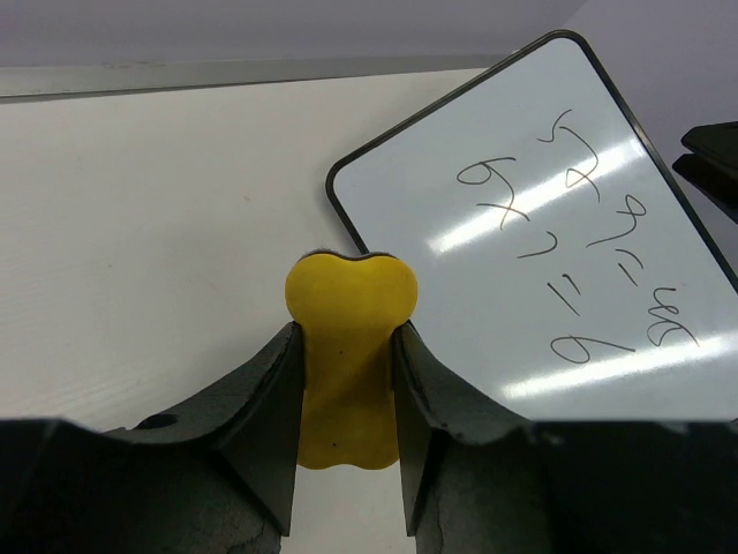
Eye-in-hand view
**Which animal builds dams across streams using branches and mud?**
The beaver

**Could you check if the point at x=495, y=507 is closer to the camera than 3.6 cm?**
no

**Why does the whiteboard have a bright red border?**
The border of the whiteboard is black, not red.

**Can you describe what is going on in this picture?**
A dark gripper is holding a yellow object with rounded, wavy ends above a pale surface. Nearby lies a tilted whiteboard with handwritten marks on it and streaks of light reflecting off its surface.

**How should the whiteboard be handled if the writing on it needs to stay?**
Hold it by its edges and avoid rubbing the written surface.

